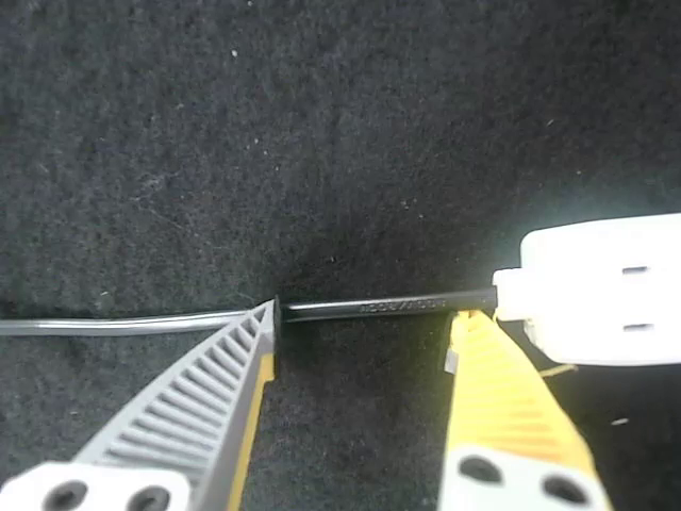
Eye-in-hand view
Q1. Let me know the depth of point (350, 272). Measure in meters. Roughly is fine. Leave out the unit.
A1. 0.12

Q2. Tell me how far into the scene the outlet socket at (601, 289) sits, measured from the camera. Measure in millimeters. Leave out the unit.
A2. 95

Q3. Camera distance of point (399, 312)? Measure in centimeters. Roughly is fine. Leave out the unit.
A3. 12

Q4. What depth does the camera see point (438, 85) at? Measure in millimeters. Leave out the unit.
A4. 112

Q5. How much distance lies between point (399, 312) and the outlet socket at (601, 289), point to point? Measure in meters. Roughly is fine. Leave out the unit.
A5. 0.04

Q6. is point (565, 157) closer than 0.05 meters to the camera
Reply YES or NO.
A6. NO

